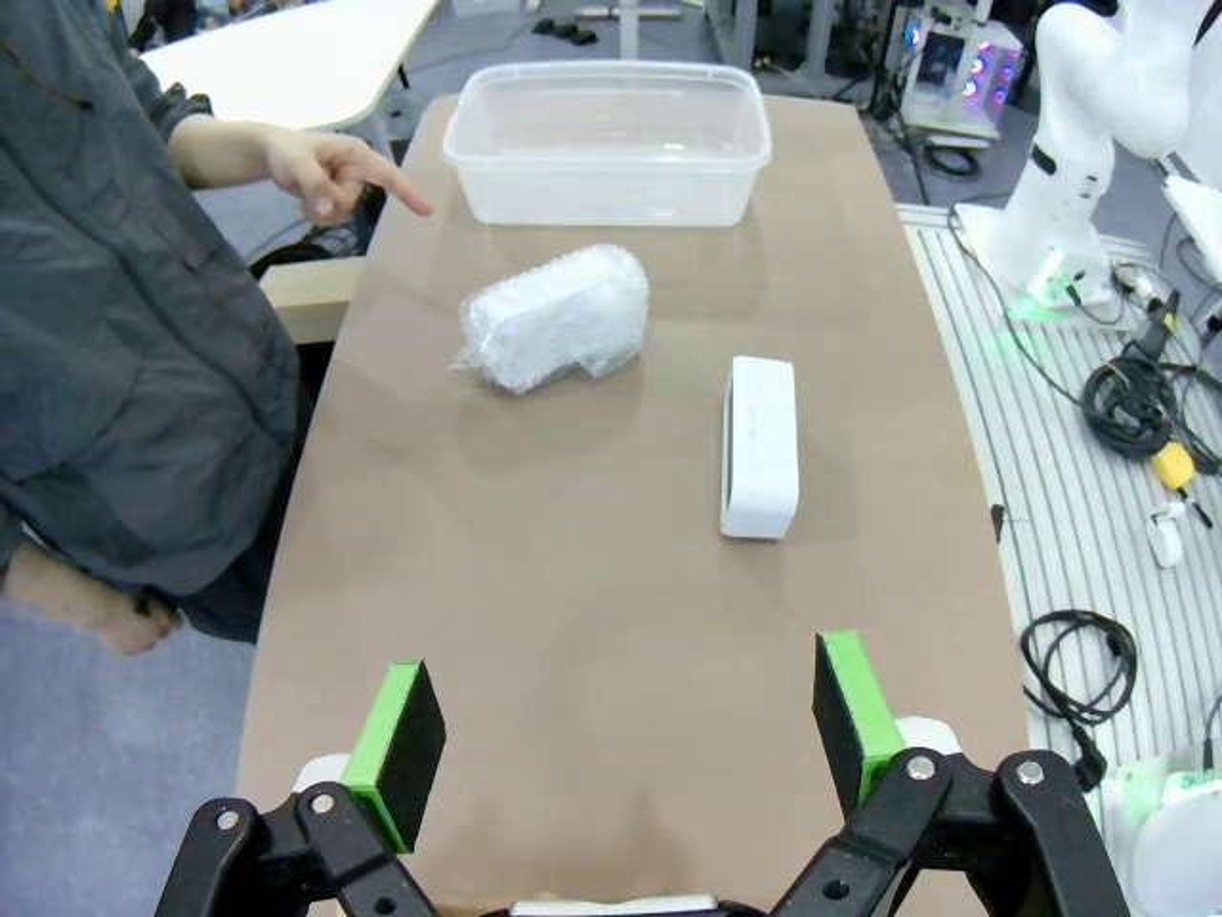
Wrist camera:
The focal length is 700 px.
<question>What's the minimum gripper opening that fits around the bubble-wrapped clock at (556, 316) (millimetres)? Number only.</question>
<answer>91</answer>
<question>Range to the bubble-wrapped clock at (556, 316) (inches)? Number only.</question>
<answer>21.6</answer>
